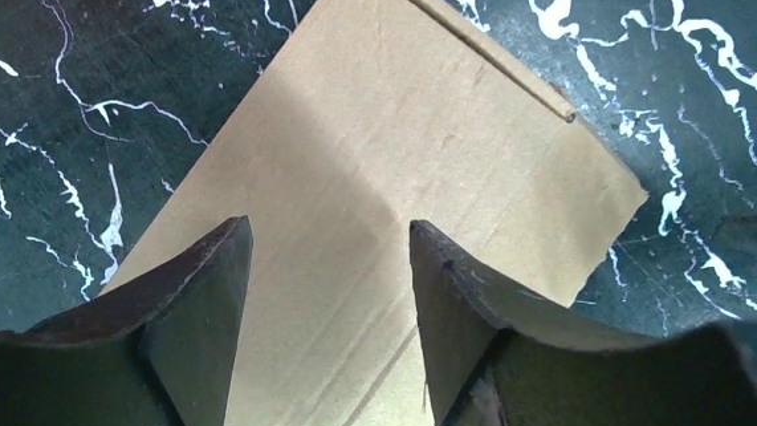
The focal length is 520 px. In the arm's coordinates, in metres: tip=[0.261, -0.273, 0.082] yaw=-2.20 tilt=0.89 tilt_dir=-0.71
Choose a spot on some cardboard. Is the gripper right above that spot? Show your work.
Cardboard: at (390, 114)
Spot straight below the gripper: (323, 224)
Offset right in the picture ≈ 0.020 m
Offset up in the picture ≈ 0.036 m
Picture right, in the arm's axes = (cos(yaw), sin(yaw)) = (cos(-2.20), sin(-2.20)) = (-0.589, -0.808)
Picture up, in the arm's axes = (-sin(yaw), cos(yaw)) = (0.808, -0.589)
Move = offset right × picture right + offset up × picture up = 0.020 × (-0.589, -0.808) + 0.036 × (0.808, -0.589) = (0.017, -0.037) m
Goal = tip + move = (0.261, -0.273) + (0.017, -0.037) = (0.278, -0.310) m
Distance to move = √(0.017² + (-0.037)²) = 0.041 m
Lined up (within 0.02 m)? 0.041 ≥ 0.02, so no
